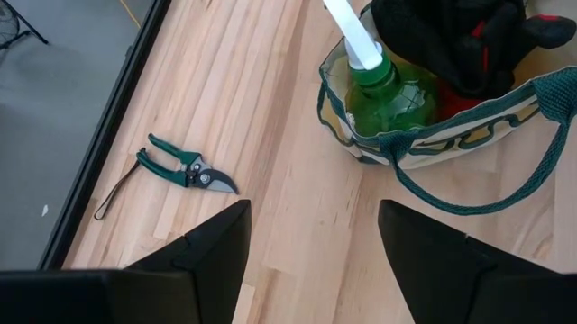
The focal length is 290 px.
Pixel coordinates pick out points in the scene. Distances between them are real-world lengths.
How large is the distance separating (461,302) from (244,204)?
0.068 metres

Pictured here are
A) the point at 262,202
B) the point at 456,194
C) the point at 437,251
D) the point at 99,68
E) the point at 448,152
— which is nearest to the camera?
the point at 437,251

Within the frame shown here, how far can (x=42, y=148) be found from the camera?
1.717 meters

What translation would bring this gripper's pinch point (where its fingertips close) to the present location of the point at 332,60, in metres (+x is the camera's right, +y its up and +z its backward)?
(0.022, 0.101, -0.120)

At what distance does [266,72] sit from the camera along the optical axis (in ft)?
1.371

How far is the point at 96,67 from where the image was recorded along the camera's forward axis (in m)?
1.808

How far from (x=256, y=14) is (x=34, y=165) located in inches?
75.59

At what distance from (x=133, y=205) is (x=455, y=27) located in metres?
0.432

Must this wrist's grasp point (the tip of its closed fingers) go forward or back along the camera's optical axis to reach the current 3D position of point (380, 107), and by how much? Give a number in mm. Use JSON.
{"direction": "forward", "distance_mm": 141}

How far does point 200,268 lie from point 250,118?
35.2 cm

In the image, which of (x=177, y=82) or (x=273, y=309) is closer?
(x=273, y=309)

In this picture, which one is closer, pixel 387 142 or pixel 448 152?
pixel 387 142

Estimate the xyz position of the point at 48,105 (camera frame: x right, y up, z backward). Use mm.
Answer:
(-1528, 371, -1818)

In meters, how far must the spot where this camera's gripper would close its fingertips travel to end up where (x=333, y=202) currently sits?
0.236

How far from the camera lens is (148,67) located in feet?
1.585

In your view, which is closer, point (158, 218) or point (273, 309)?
point (273, 309)

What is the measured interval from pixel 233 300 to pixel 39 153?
219.5 cm

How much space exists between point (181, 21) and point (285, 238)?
407 mm

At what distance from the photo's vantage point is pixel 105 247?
0.404m

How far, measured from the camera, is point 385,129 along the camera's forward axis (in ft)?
0.849

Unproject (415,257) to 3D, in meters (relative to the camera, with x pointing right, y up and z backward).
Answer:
(0.034, -0.026, -0.080)

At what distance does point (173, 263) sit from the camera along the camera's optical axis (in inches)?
2.46

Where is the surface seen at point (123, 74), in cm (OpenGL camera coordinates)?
(-26.9, 14.6, -46.7)

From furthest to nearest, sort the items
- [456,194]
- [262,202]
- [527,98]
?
[262,202], [456,194], [527,98]

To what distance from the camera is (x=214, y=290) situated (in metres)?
0.070

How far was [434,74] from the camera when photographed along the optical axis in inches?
10.42

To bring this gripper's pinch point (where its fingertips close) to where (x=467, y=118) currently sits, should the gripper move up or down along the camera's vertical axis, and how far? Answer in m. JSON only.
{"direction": "up", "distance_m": 0.051}
